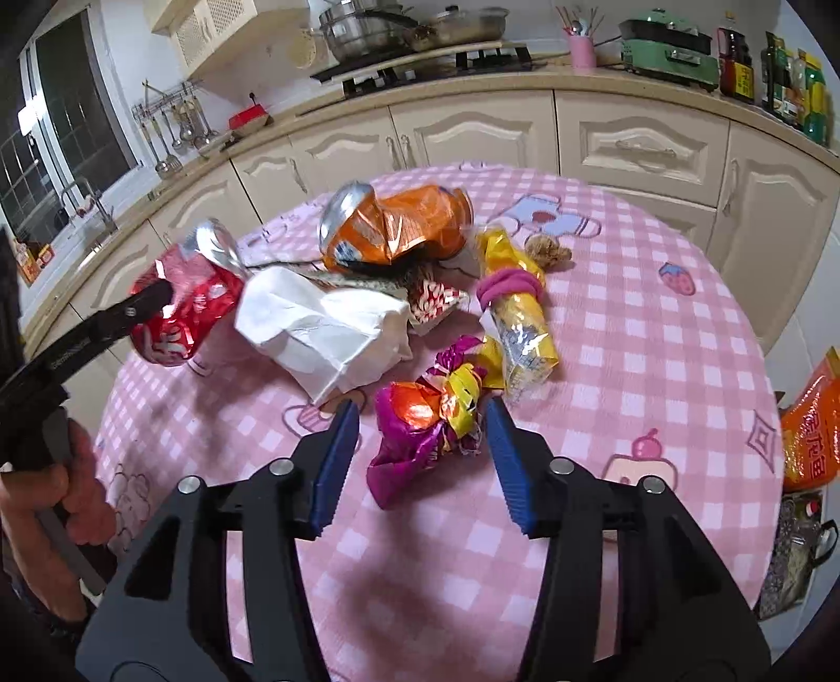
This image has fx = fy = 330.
What does the white tissue measure across, in centimetres? Return JSON.
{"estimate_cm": 5.6}

Estimate the camera's range to the white tissue. (Unit: centimetres) Return JSON.
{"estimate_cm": 14.1}

